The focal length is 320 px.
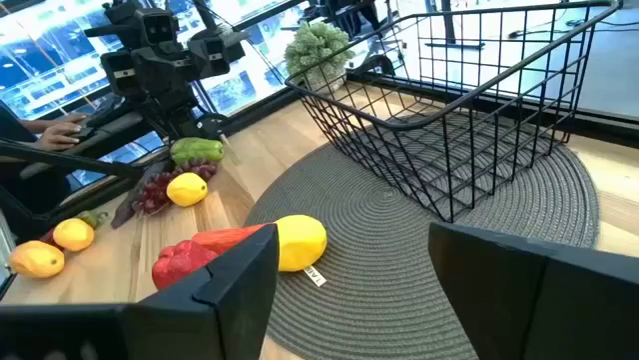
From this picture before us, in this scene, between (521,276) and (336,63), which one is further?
(336,63)

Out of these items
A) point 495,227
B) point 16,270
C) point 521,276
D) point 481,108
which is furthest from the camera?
point 16,270

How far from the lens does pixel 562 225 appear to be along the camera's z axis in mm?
259

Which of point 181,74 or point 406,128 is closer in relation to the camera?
point 406,128

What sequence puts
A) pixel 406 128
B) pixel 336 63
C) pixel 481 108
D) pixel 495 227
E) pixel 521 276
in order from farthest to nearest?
pixel 336 63 → pixel 481 108 → pixel 495 227 → pixel 406 128 → pixel 521 276

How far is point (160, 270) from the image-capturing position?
0.291m

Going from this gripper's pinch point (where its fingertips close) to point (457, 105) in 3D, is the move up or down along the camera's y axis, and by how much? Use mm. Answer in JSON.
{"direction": "up", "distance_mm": 70}

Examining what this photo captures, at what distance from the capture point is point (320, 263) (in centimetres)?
32.1

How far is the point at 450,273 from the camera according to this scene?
0.090m

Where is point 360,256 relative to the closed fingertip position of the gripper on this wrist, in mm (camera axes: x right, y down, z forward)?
(23, 54, 201)

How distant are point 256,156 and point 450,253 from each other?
52.8 cm

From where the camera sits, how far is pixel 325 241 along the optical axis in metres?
0.323

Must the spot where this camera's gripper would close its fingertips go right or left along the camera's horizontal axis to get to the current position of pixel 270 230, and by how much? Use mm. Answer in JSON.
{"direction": "left", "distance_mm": 27}

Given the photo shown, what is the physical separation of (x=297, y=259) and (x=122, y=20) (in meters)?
0.510

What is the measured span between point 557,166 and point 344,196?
22.1cm

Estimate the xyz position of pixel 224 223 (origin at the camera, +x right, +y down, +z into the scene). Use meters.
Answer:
(-0.139, 0.059, 0.445)

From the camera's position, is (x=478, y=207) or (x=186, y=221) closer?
(x=478, y=207)

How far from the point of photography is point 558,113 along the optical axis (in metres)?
0.337

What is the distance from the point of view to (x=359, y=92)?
0.665 m

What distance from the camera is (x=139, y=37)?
54.4 centimetres

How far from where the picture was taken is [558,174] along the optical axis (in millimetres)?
302

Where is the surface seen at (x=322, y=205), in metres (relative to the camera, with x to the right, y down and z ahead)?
(-0.003, 0.030, 0.398)

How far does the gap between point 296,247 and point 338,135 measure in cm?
26.4

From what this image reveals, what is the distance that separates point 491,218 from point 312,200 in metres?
0.207

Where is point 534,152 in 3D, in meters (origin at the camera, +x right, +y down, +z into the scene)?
(0.209, -0.028, 0.322)

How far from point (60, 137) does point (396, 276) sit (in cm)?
105.5

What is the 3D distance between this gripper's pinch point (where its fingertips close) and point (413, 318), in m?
0.169
